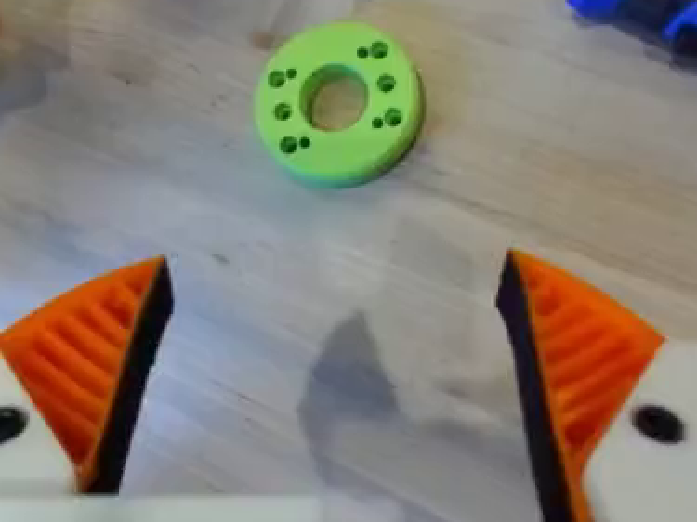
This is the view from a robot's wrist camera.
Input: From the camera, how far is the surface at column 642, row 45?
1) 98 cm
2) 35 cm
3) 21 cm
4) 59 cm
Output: 2
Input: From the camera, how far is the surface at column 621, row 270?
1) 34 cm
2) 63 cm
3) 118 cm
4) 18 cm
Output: 1
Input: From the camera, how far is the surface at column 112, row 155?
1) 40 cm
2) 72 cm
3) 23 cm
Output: 1
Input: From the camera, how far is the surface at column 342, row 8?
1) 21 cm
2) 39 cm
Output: 2
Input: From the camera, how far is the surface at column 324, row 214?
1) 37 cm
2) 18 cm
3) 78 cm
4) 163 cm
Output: 1
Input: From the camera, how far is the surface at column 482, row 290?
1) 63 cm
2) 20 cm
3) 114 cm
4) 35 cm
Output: 4
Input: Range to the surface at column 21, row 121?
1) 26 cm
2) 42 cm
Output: 2
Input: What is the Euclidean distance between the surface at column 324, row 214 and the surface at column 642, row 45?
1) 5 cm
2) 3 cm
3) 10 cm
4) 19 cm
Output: 4
